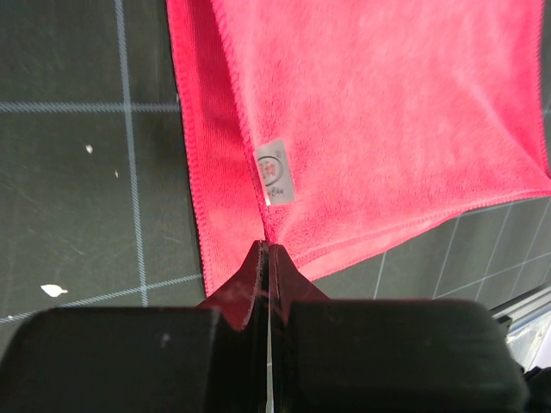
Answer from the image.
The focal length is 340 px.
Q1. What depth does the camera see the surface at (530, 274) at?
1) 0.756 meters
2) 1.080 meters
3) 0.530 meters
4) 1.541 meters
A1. 3) 0.530 meters

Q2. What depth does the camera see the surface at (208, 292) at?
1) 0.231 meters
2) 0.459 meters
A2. 1) 0.231 meters

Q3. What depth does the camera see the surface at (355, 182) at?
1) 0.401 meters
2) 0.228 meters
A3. 2) 0.228 meters

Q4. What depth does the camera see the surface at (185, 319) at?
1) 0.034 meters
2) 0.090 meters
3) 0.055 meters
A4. 1) 0.034 meters

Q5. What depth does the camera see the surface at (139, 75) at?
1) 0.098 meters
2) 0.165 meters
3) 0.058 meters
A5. 2) 0.165 meters

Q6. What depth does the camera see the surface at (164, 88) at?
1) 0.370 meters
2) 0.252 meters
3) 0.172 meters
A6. 3) 0.172 meters

